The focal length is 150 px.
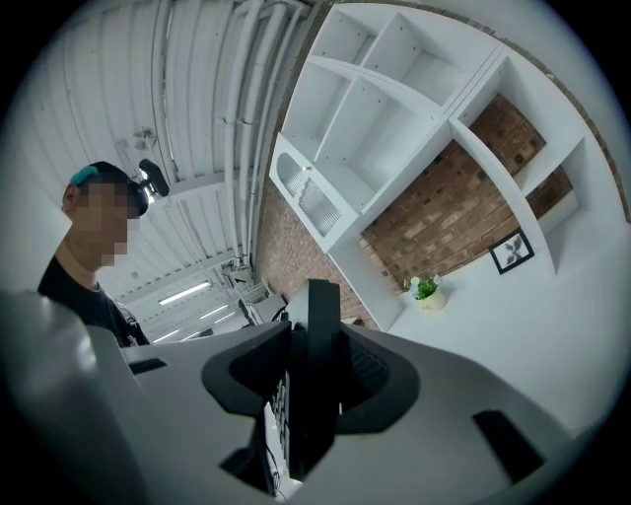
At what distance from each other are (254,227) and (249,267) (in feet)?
5.501

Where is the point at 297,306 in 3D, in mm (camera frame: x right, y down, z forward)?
(-14, 45, 113)

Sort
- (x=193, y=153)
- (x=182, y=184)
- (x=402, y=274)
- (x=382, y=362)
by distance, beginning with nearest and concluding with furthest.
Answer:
(x=382, y=362) → (x=402, y=274) → (x=193, y=153) → (x=182, y=184)

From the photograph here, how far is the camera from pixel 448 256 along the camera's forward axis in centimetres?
58.1

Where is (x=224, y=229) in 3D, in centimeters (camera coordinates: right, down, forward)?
(-171.1, -38.3, 255.2)

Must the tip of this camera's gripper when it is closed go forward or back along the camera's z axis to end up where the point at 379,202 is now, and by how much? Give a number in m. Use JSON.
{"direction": "forward", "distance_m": 0.419}

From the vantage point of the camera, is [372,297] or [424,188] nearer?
[424,188]

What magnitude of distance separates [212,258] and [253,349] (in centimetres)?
368.5

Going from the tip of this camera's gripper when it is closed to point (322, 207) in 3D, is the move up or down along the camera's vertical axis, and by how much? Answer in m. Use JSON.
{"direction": "up", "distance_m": 0.248}

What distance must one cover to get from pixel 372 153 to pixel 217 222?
2.589 m

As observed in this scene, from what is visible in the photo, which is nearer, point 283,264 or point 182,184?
point 182,184

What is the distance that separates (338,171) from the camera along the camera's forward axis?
0.664 m

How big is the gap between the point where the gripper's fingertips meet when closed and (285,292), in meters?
2.643

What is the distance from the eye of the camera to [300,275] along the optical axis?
1.877 metres

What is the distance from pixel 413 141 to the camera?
0.466 m

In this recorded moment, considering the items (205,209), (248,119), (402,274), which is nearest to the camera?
(402,274)

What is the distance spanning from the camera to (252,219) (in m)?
2.234

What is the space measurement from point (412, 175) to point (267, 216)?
1.859 metres

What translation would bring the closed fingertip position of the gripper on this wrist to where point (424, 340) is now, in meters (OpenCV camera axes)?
(0.406, 0.280, 0.320)

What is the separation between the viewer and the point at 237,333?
0.076 meters

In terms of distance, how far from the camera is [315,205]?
2.323ft

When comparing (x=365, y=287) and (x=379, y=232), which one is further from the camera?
(x=379, y=232)

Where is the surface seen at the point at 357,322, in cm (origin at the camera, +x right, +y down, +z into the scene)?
(39.2, 67.6, 129.3)

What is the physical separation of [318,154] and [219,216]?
2.316 m

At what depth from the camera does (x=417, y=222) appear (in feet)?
2.137

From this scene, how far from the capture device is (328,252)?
2.506 feet

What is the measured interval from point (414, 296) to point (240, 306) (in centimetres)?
345.1
